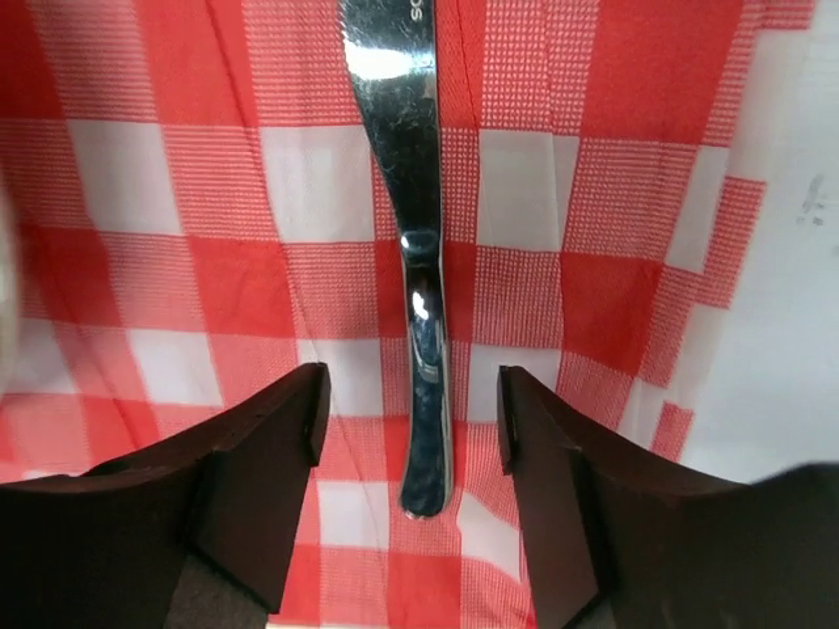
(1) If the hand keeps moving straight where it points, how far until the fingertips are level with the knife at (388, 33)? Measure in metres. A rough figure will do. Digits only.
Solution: 0.04
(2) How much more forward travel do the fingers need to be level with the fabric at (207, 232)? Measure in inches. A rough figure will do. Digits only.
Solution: 1
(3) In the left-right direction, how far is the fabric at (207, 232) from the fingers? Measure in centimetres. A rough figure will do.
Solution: 6 left
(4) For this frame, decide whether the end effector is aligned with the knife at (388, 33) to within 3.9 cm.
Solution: nope
